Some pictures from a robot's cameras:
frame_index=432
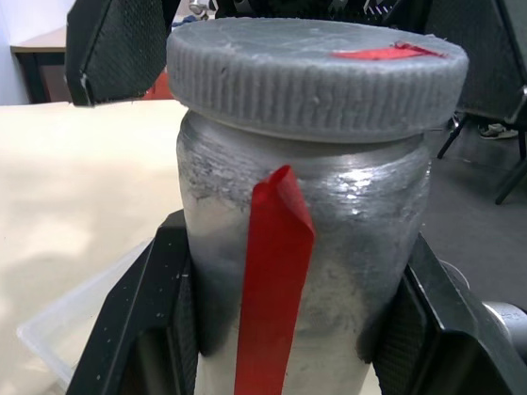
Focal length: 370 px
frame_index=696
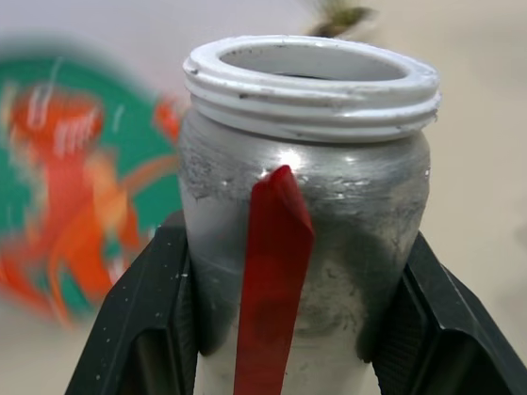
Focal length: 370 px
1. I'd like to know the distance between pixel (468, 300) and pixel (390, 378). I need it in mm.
22 millimetres
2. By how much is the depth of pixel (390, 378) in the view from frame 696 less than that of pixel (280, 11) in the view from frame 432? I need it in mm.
53 millimetres
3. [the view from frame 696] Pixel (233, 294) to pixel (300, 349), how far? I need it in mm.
15 millimetres
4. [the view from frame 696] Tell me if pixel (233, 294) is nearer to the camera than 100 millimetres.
yes
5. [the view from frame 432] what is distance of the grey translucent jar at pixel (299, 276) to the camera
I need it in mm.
58 millimetres
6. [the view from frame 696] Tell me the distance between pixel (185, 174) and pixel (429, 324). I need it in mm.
47 millimetres
